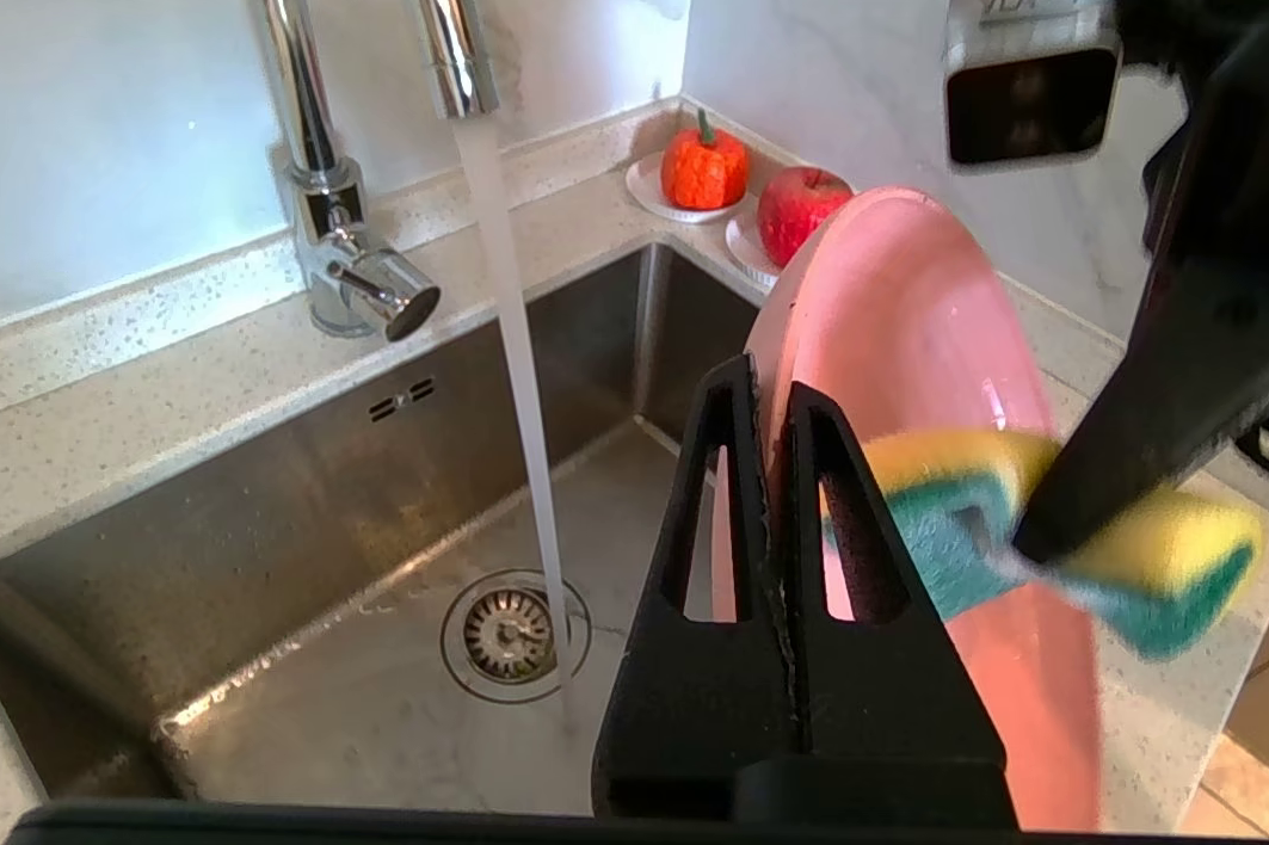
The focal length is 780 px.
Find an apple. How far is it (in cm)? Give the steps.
Location: (809, 192)
Endpoints: (761, 239), (826, 172)
Span in pixels = √((826 - 761)² + (239 - 172)²) = 93 px
Actual span ≈ 7.1 cm
Distance from the camera = focal length × actual span / span in pixels = 780 × 7.1 / 93 = 59.5 cm
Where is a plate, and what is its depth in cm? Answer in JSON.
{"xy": [645, 186], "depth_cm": 69.6}
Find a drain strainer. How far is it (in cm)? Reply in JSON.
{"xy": [497, 628], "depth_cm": 66.6}
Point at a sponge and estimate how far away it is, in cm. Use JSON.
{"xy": [1159, 572], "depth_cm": 14.6}
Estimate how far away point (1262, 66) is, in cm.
14.9
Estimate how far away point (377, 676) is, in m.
0.626
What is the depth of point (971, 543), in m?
0.164
